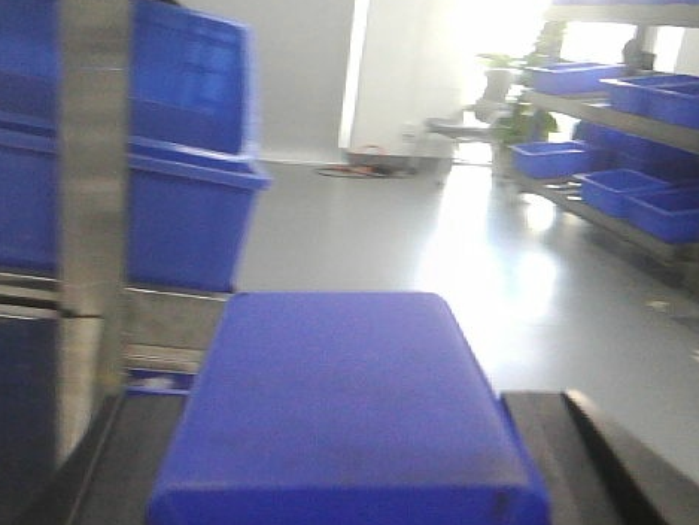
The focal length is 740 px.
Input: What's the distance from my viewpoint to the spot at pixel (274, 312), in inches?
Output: Looks like 4.7 in.
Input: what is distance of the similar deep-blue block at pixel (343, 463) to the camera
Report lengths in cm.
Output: Close to 7.9 cm.
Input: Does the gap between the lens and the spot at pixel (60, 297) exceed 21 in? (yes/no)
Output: yes
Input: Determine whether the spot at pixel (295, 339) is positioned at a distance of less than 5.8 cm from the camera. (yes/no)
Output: no
